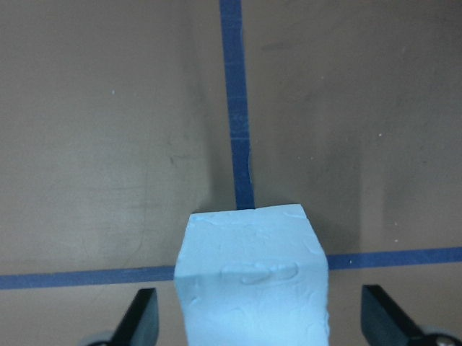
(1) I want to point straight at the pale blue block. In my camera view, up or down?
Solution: up
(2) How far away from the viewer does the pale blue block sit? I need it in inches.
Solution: 5.0
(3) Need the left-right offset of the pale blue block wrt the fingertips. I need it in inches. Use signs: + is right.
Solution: -0.2
